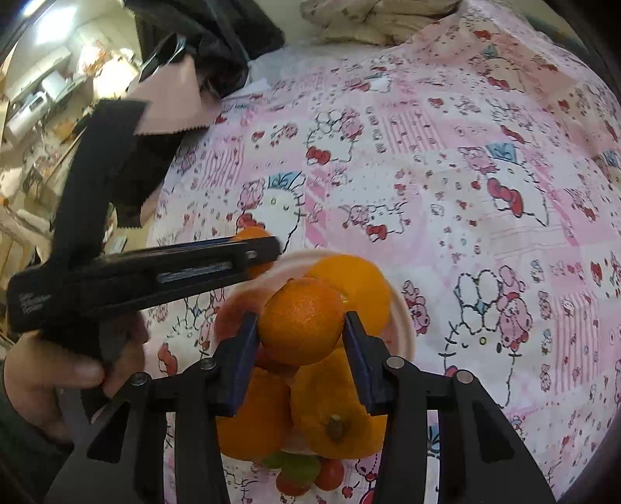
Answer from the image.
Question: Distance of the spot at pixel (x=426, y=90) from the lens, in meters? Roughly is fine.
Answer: 0.32

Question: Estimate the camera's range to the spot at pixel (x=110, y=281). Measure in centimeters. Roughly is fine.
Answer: 6

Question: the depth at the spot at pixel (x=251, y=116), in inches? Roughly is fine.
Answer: 17

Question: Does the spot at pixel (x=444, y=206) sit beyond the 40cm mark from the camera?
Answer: no

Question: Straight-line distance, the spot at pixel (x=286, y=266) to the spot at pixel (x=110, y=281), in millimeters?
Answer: 195

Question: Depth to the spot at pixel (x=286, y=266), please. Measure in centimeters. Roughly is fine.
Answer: 25

